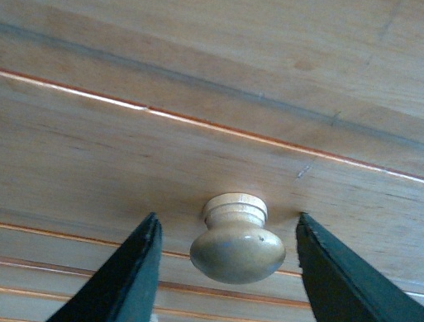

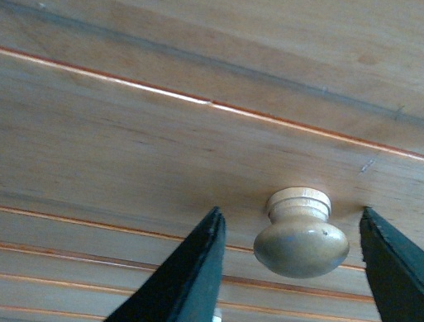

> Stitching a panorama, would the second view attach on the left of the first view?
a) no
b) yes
b
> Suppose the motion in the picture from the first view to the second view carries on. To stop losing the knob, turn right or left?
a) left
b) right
b
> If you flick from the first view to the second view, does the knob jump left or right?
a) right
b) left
a
